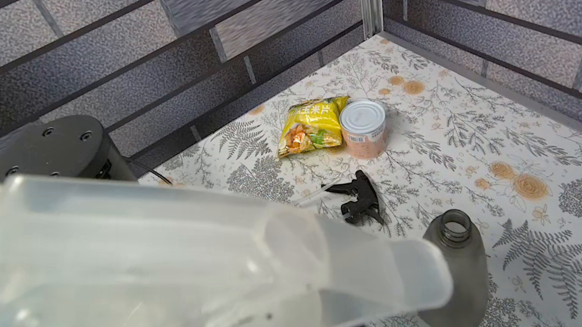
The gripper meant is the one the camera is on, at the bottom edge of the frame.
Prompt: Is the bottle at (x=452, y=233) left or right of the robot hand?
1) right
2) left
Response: 1)

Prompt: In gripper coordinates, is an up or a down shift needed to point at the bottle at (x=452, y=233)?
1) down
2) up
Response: 1)

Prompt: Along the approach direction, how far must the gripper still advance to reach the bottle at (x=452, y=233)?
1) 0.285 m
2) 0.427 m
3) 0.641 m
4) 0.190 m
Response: 4)

